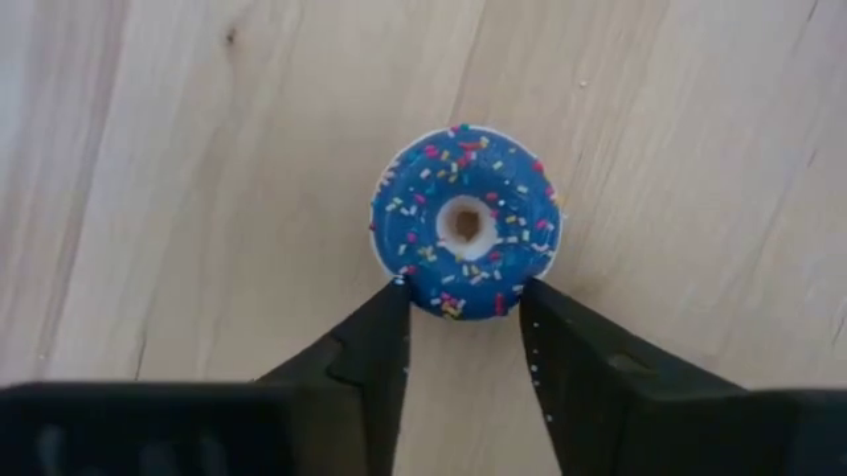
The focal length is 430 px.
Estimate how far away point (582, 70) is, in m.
0.11
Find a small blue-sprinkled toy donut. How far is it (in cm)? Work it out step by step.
Pixel: (466, 217)
Opposite edges: (396, 158), (528, 278)
Span in pixels = √((528 − 396)² + (278 − 158)²) = 178 px
Physical span ≈ 4.2 cm
Distance = focal length × physical span / span in pixels = 430 × 4.2 / 178 = 10.1 cm
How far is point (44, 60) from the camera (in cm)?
11.3
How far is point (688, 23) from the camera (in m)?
0.11
